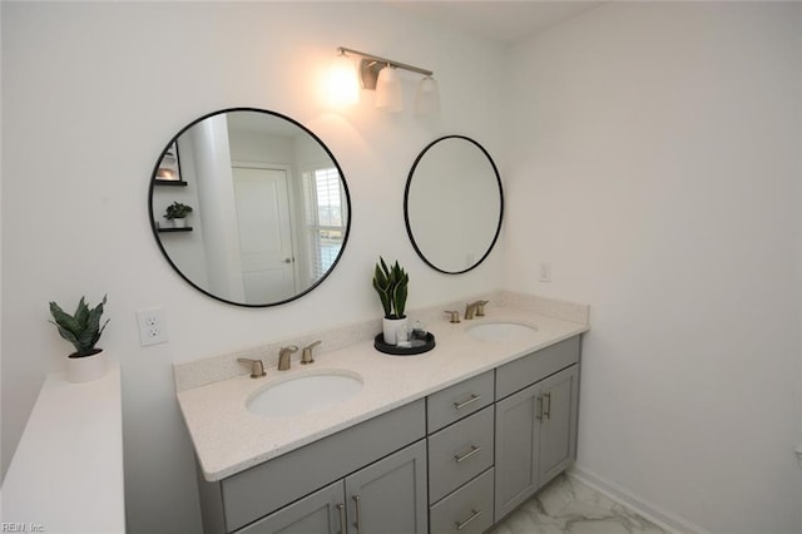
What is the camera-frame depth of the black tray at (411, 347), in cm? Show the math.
Edges: (373, 344), (435, 343)
Actual span parallel to the image plane ≈ 26.8 cm
Apparent span = √((435 − 373)² + (344 − 343)²) = 62 px
Focal length ≈ 370 px
Depth = focal length × actual span / apparent span = 370 × 26.8 / 62 = 159.9 cm
